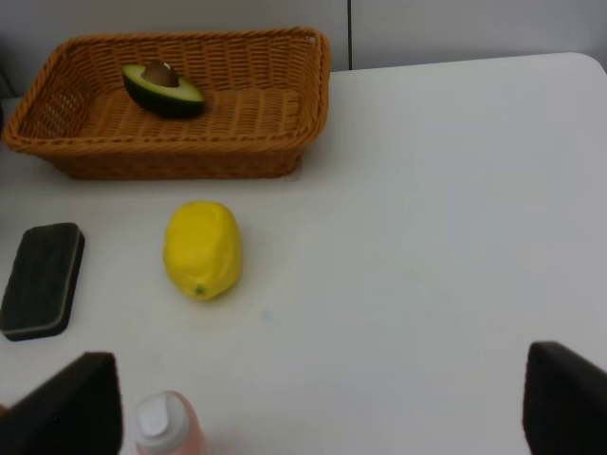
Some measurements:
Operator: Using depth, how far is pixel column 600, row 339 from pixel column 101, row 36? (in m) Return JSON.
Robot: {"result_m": 0.546}
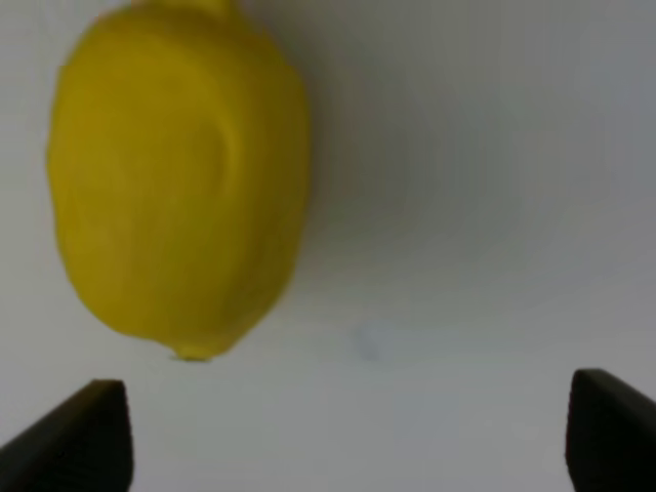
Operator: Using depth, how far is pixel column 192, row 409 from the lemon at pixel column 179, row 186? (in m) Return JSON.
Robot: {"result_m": 0.111}
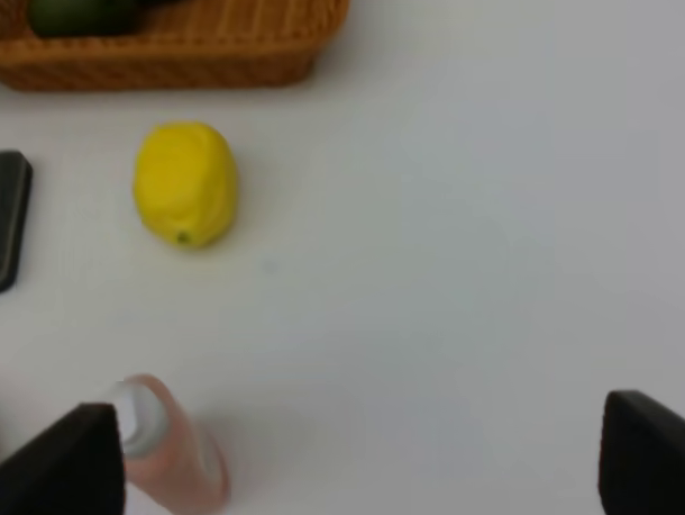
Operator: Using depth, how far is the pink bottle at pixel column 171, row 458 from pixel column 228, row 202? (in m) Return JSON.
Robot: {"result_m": 0.173}
